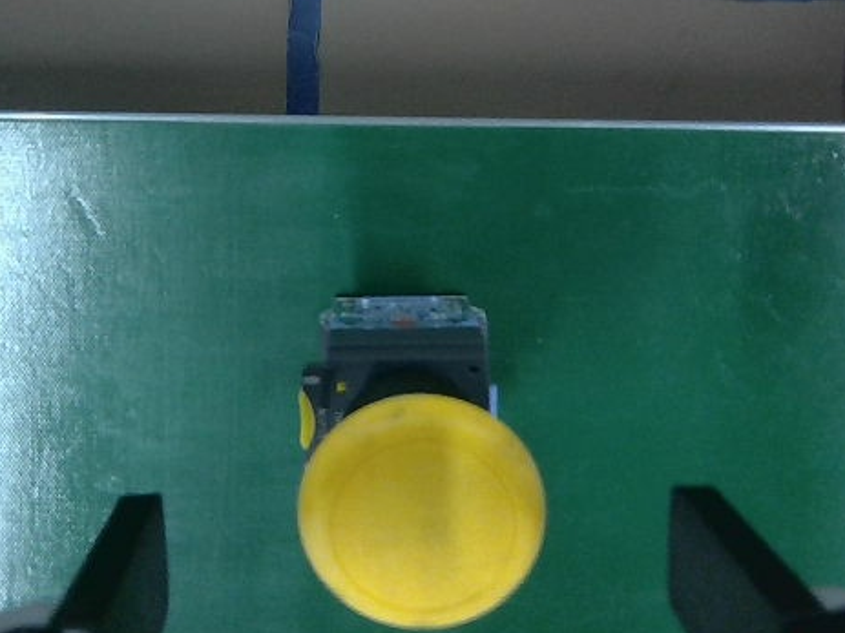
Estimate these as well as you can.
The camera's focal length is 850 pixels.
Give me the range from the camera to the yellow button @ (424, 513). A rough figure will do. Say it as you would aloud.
six inches

